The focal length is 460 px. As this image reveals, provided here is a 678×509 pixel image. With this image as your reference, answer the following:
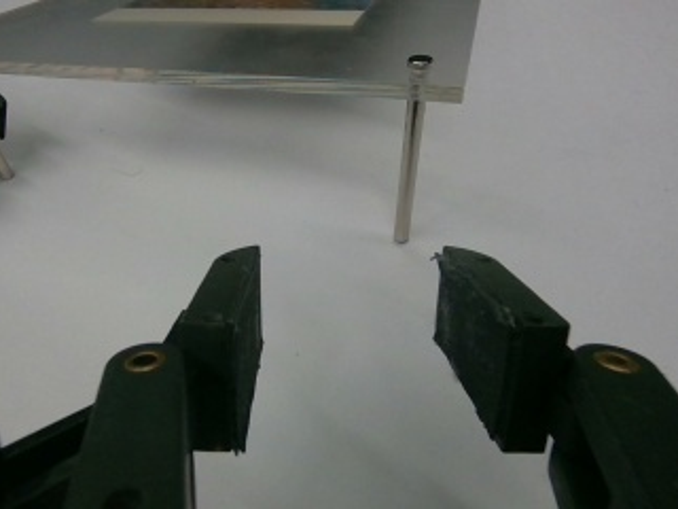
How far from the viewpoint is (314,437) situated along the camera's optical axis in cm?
14.3

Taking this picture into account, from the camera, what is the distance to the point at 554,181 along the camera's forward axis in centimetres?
20.6

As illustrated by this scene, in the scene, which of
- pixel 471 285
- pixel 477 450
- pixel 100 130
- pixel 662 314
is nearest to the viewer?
pixel 471 285

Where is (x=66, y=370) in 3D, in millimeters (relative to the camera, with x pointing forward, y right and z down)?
(162, -100, 42)

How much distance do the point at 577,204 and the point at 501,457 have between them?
112 millimetres

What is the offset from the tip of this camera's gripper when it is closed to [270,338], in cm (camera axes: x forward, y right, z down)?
(5.3, -2.7, 2.4)

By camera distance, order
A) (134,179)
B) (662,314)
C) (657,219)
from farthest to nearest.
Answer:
1. (134,179)
2. (657,219)
3. (662,314)

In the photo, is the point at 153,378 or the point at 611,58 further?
the point at 611,58

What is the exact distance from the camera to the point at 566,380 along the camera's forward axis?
0.071 metres

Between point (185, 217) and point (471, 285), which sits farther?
point (185, 217)

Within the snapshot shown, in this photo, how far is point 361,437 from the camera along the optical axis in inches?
5.60

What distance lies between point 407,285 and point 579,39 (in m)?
0.203

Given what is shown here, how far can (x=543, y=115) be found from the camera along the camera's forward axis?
9.23 inches

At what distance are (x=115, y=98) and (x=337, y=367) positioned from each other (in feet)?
0.750

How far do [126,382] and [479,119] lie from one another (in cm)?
21.9

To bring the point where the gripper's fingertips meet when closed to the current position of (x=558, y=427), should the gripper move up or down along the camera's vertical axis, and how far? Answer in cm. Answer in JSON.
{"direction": "down", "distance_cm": 2.0}

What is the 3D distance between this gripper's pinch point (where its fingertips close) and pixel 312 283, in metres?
0.068

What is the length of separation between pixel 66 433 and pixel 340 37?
0.529ft

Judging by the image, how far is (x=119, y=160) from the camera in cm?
23.8

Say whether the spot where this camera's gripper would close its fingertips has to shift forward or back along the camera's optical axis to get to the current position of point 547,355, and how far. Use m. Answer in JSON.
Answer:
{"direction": "back", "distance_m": 0.041}

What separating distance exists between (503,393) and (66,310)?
0.562 ft

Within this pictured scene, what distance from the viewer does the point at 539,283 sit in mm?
173

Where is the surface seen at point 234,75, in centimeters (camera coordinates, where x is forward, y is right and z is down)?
(15.2, -3.5, -6.0)

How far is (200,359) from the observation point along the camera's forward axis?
71mm

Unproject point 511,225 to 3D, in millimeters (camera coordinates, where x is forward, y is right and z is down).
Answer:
(192, 70, -12)

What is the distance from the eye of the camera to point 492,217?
19.5 centimetres

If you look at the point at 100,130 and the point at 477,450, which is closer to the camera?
the point at 477,450
